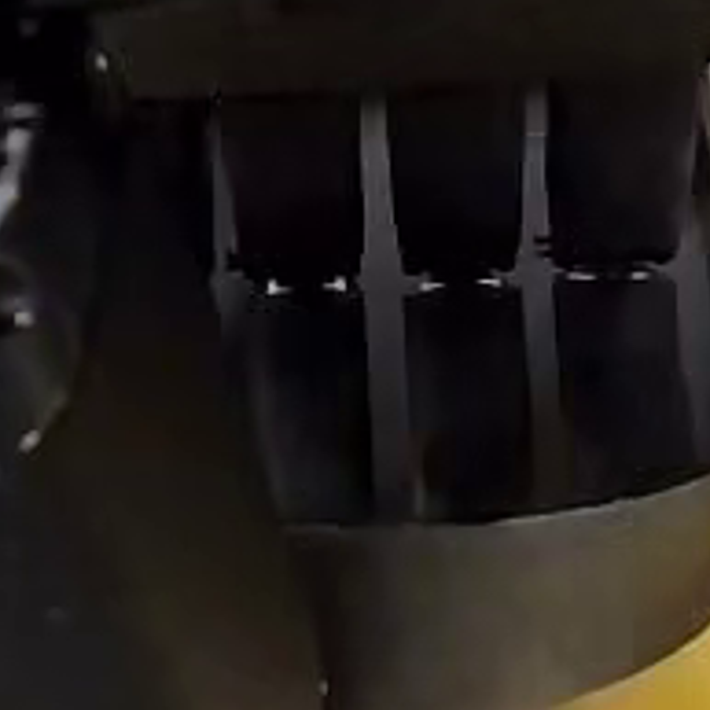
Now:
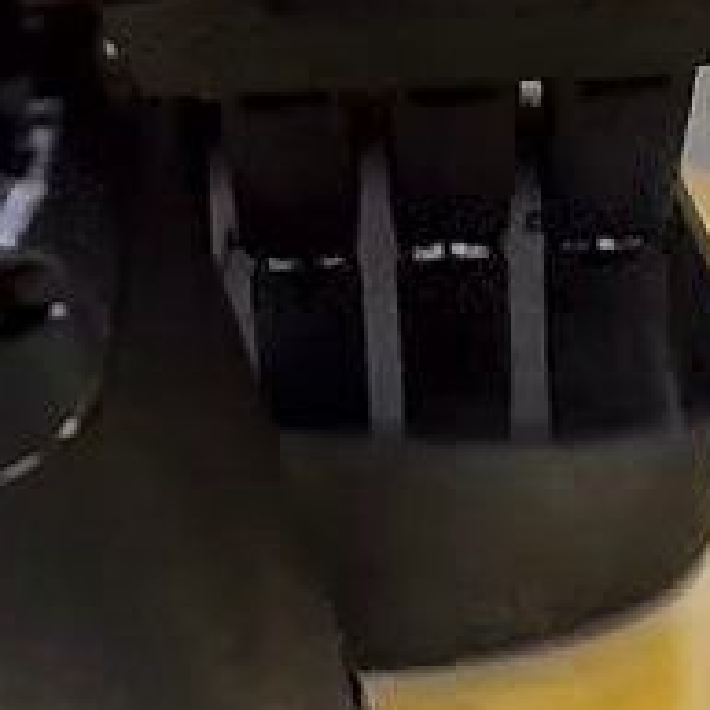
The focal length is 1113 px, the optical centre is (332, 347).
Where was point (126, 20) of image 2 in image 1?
on the gripper
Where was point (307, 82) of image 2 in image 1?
on the gripper
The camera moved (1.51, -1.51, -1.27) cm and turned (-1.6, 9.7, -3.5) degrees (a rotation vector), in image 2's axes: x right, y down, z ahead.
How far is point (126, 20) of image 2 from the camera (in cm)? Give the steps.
Same point in image 1: it moves with the camera, so can't triangulate
Estimated depth ≈ 6.9 cm
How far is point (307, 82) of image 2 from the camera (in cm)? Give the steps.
Same point in image 1: it moves with the camera, so can't triangulate
Estimated depth ≈ 7.6 cm
